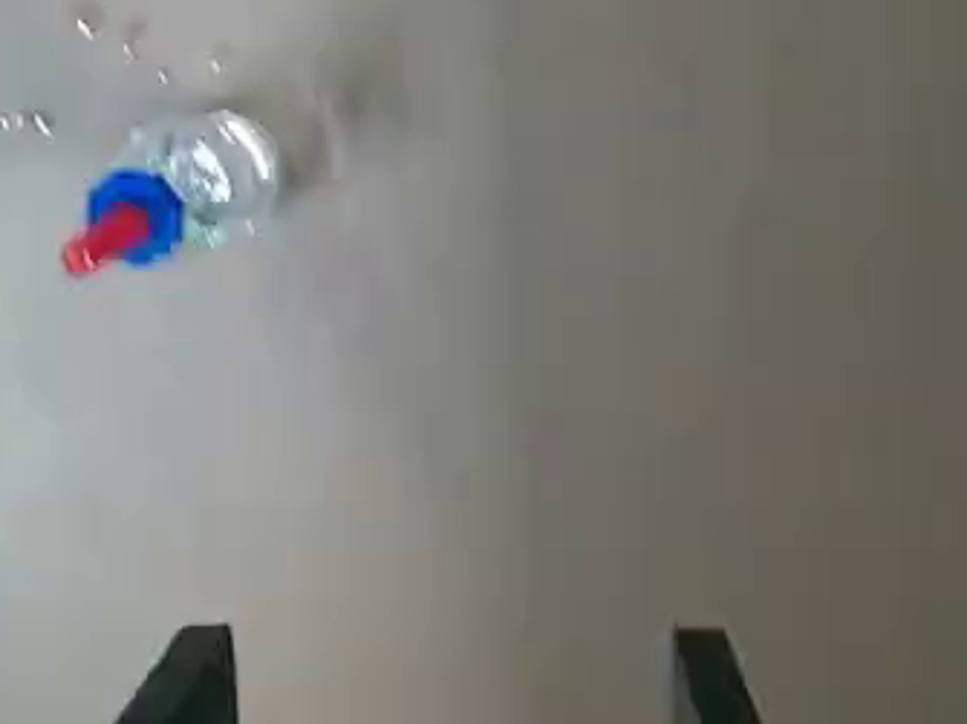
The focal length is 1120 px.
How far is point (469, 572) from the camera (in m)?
0.555
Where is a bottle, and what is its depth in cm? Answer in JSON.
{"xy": [200, 177], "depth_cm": 43.4}
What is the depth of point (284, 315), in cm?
52.8
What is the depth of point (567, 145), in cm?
49.6
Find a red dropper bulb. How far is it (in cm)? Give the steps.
Pixel: (122, 229)
Endpoints: (64, 267), (143, 214)
Size in the image = √((143 − 64)² + (267 − 214)²) = 95 px
True size ≈ 3.3 cm
Depth = focal length × true size ÷ size in the image = 1120 × 3.3 ÷ 95 = 38.9 cm
